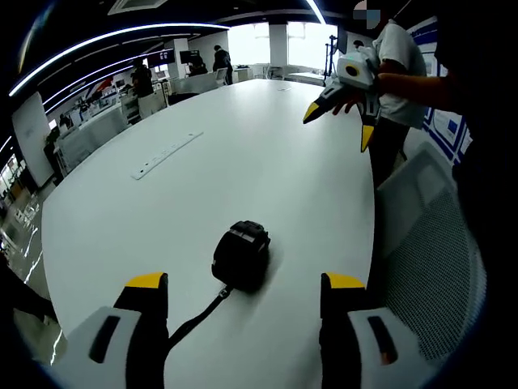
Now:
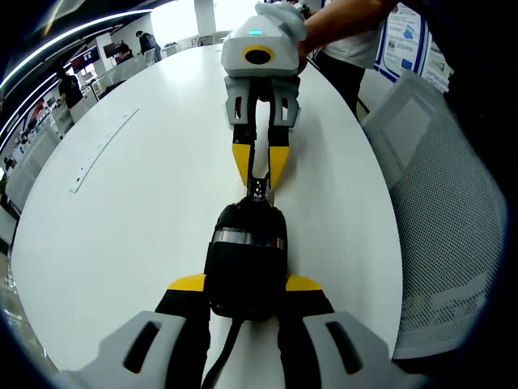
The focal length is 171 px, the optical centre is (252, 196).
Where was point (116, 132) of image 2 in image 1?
[183, 145]
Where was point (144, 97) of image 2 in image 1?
[210, 122]
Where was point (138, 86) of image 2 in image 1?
[207, 107]
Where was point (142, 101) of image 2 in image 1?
[208, 125]
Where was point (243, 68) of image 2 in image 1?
moved
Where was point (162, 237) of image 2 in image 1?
[199, 231]
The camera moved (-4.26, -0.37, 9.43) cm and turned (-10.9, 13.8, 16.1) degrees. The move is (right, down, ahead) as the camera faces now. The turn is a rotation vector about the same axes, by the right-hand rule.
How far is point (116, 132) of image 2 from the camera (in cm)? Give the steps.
Match in image 1: (183, 145)
Lens distortion: too large to triangulate
Estimated depth ~ 31.5 cm
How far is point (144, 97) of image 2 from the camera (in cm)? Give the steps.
Match in image 1: (210, 122)
Lens distortion: too large to triangulate
Estimated depth ~ 42.3 cm
